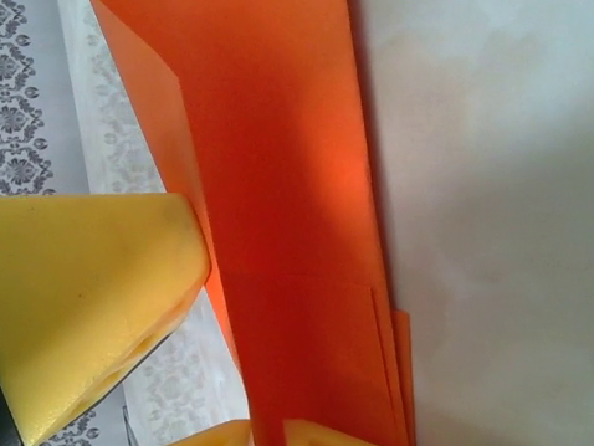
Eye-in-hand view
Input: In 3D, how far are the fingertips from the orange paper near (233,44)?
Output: 7.3cm.
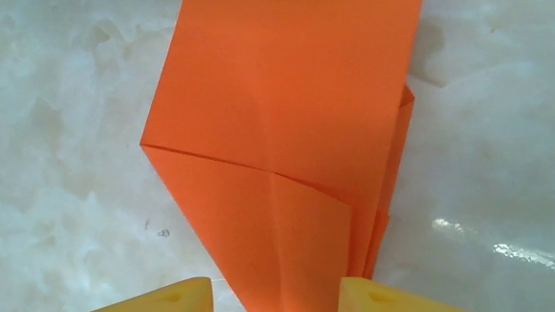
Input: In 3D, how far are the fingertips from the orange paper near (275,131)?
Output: 5.8cm.
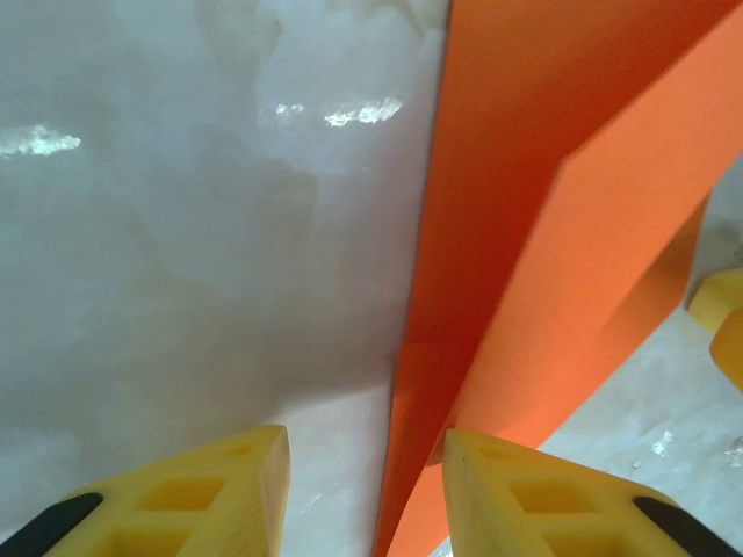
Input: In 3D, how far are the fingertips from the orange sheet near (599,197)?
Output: 6.4cm.
